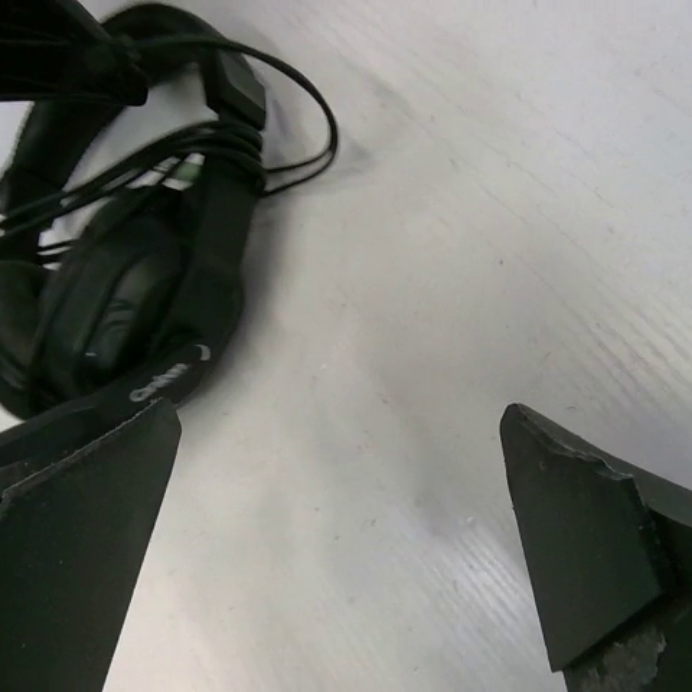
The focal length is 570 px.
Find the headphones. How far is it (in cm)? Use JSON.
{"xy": [113, 317], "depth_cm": 20.7}
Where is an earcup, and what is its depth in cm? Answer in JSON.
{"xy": [2, 317], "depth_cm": 24.5}
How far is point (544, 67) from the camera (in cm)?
20.8
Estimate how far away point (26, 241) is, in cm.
28.2
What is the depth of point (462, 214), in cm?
21.6
